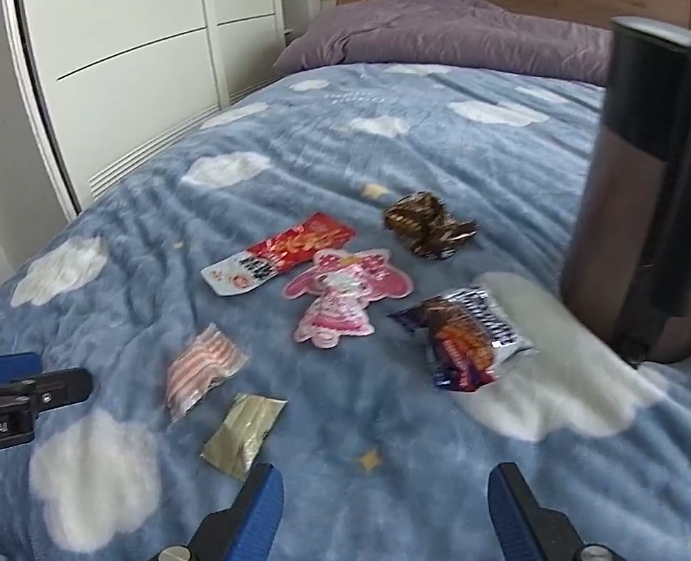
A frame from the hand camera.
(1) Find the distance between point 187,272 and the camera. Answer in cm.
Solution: That's 41.0 centimetres.
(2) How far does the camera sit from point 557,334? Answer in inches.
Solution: That's 11.1 inches.
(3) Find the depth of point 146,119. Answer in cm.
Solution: Roughly 115.9 centimetres from the viewpoint.
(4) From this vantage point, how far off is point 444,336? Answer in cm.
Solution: Around 26.5 centimetres.
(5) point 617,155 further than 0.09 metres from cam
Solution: Yes
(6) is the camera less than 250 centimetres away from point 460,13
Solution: Yes
